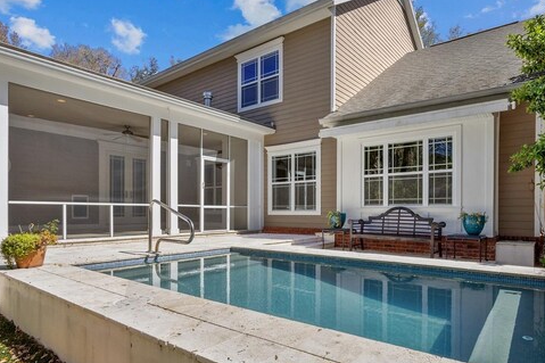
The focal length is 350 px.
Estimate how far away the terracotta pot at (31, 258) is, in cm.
451.2
